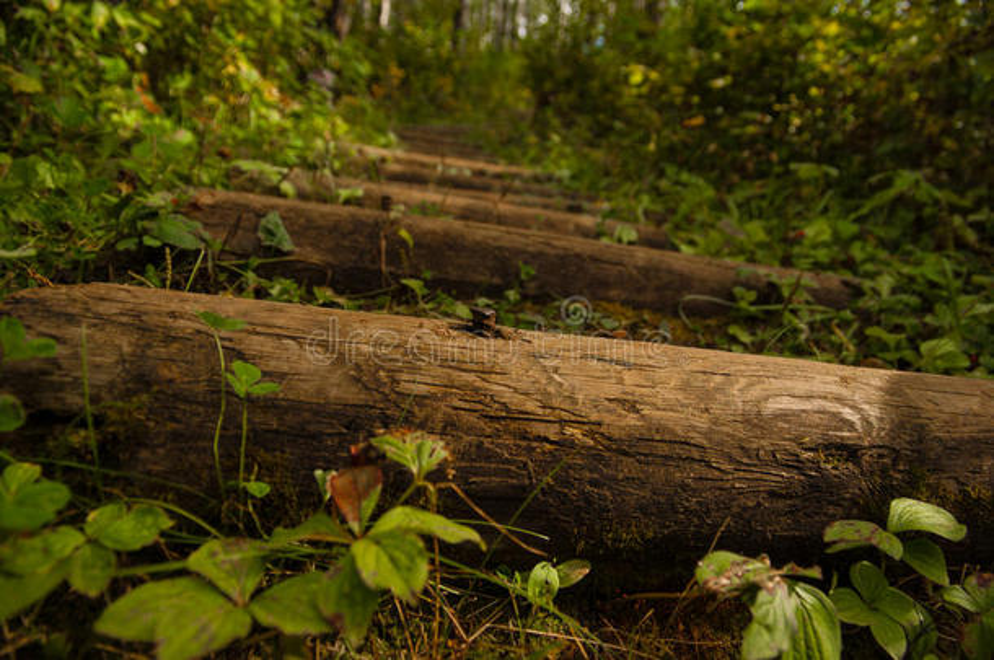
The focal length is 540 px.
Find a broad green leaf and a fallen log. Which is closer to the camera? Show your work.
Broad green leaf: at (426, 525), depth ~ 35.5 cm
Fallen log: at (488, 259), depth ~ 80.1 cm
Compare the depths: 35.5 < 80.1
Answer: broad green leaf
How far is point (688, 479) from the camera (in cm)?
45.7
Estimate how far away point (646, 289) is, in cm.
84.0
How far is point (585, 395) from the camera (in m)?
0.48
